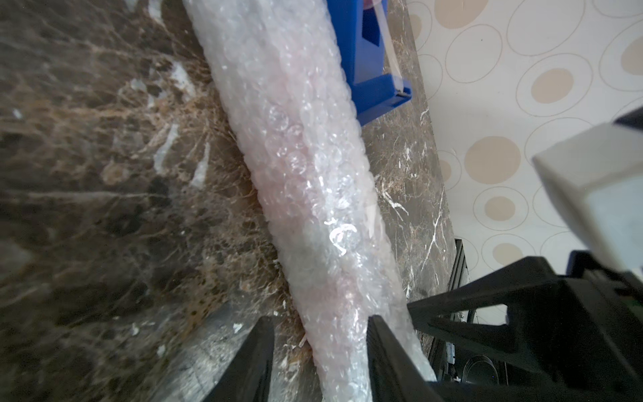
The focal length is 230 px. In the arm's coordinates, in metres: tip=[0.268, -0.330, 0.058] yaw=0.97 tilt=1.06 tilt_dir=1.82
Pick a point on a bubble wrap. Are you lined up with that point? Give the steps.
Bubble wrap: pixel (269, 44)
Spot straight below the gripper: (255, 313)
Gap right in the image ≈ -0.032 m (measured parallel to the ground, though from here the point appears right of the landing spot)
Gap up in the image ≈ 0.115 m
Image right, in the arm's axes = (cos(yaw), sin(yaw)) = (cos(0.97), sin(0.97)) = (0.565, 0.825)
Image up, in the arm's axes = (-sin(yaw), cos(yaw)) = (-0.825, 0.565)
Move = gap right × image right + gap up × image up = -0.032 × (0.565, 0.825) + 0.115 × (-0.825, 0.565) = (-0.113, 0.039) m
New position = tip + move = (0.268, -0.330) + (-0.113, 0.039) = (0.155, -0.291) m
Distance to move = √((-0.113)² + 0.039²) = 0.120 m
Lined up (within 0.02 m)? 0.120 ≥ 0.02, so no
